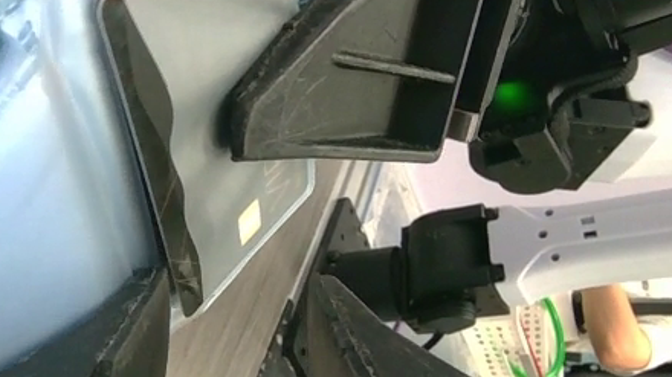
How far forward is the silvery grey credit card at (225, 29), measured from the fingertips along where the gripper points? 2.6cm
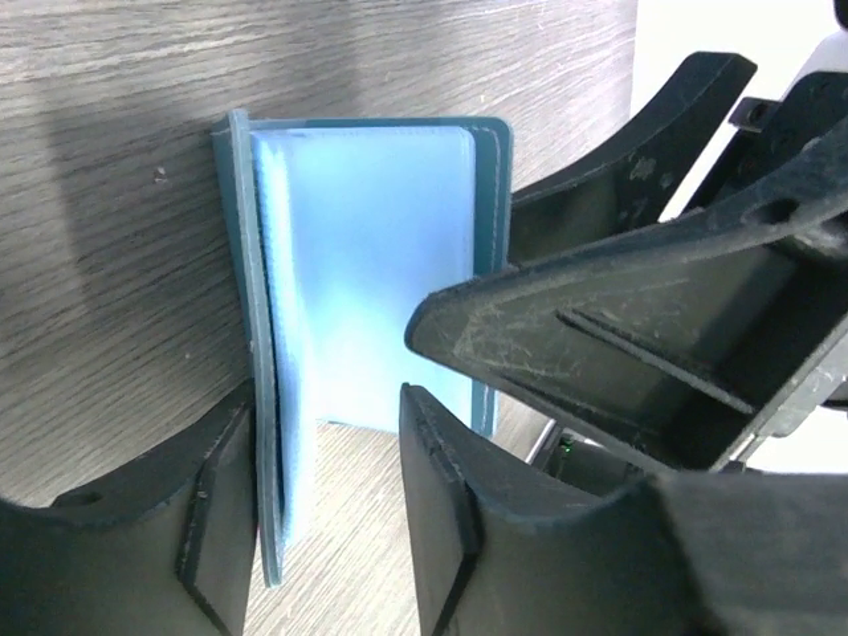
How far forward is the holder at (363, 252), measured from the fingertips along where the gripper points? 2.8cm
